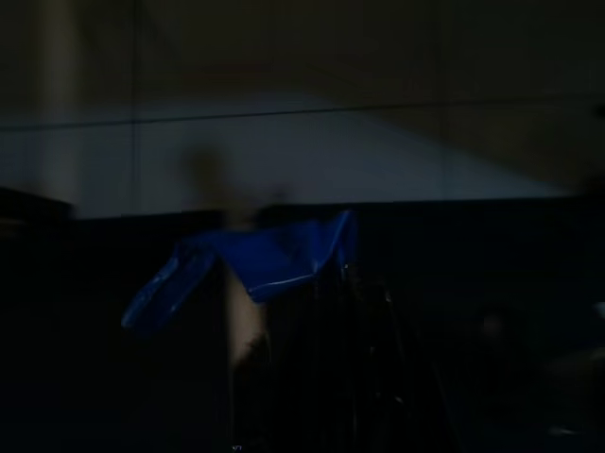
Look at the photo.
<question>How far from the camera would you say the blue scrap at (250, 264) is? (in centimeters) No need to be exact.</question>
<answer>12cm</answer>
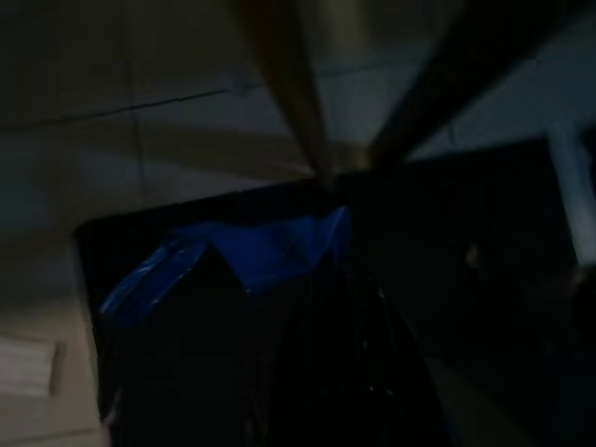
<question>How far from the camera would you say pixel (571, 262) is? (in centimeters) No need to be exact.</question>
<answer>69cm</answer>
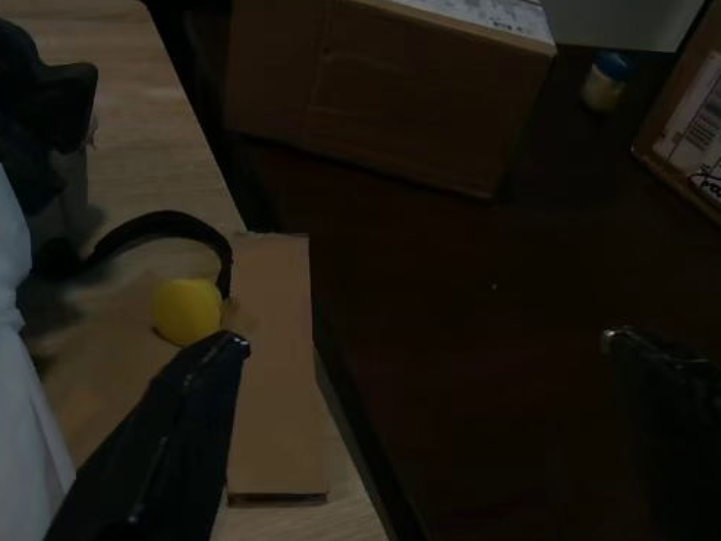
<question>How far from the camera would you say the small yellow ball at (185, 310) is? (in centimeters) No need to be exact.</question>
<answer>25cm</answer>
